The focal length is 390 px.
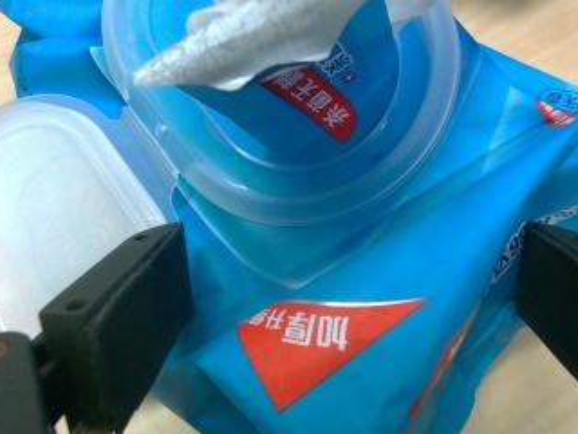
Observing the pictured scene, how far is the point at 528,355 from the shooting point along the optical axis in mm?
117

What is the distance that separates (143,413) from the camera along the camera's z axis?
100mm

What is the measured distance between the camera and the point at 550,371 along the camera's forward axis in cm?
11.5

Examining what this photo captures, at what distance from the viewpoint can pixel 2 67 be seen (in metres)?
0.182

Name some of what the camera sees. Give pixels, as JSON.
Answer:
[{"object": "wet-wipe pack", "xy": [365, 299]}, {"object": "white wipe", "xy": [248, 35]}]

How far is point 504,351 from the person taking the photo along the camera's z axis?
0.118 metres

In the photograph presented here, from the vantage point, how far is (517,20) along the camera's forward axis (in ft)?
0.619

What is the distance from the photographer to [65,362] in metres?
0.063
